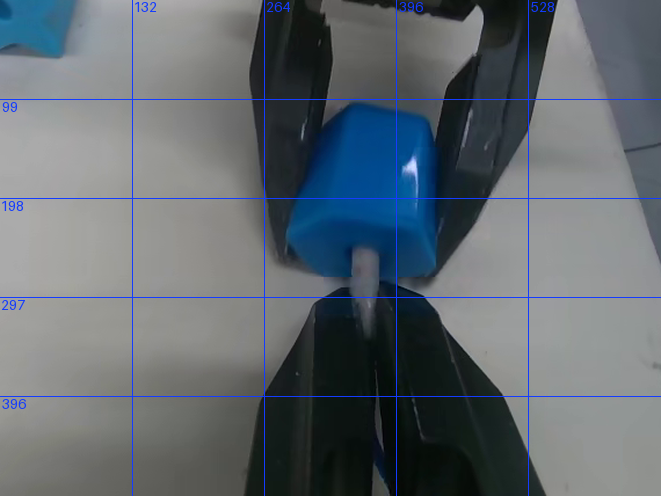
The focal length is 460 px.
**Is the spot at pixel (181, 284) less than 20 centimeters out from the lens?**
yes

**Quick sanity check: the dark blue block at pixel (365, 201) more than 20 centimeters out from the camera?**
no

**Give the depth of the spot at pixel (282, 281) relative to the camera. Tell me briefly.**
10.1 centimeters, roughly.

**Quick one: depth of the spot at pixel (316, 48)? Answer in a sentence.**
I'd estimate 9.3 centimeters.

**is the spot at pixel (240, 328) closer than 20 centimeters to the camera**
yes

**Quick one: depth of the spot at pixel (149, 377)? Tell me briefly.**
Around 8.7 centimeters.

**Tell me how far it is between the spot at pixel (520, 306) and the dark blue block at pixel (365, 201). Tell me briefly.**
~4.8 centimeters

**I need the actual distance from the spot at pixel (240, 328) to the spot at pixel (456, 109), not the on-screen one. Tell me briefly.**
About 6.3 centimeters, straight-line.

